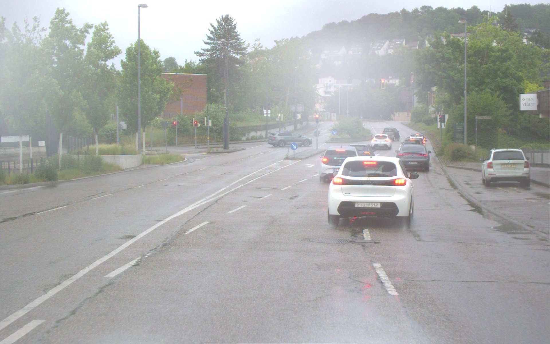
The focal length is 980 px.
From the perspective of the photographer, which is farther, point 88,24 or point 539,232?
point 88,24

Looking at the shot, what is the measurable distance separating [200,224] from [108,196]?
1015cm

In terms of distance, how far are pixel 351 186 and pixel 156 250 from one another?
5785 millimetres

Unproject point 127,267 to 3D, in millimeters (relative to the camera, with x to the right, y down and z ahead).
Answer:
(-1841, 1245, 12450)

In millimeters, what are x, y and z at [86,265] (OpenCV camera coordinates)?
(-2436, 1253, 12815)

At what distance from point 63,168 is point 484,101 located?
42875 mm

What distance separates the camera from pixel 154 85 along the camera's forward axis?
62408 millimetres

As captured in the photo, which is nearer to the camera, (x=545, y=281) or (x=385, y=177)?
(x=545, y=281)

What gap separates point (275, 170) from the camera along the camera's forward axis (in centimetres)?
4888

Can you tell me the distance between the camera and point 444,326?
343 inches

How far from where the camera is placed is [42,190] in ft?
102

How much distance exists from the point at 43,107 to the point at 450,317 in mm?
32005

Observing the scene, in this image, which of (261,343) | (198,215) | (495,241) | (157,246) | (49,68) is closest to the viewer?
(261,343)

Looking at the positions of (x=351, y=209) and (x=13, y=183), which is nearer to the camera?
(x=351, y=209)

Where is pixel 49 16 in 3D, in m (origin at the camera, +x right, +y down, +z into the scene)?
(-9.01, -6.09, 39.56)

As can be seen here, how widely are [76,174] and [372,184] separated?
77.1 feet

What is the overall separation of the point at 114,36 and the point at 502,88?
39.9 metres

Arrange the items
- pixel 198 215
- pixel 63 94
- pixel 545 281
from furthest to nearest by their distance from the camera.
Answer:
pixel 63 94 → pixel 198 215 → pixel 545 281

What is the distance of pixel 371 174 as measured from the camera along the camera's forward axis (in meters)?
19.1

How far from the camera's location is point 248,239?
16559mm

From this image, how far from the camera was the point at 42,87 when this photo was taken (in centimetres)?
3860

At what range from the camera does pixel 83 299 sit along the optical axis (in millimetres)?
9885

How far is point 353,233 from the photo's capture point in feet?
60.0
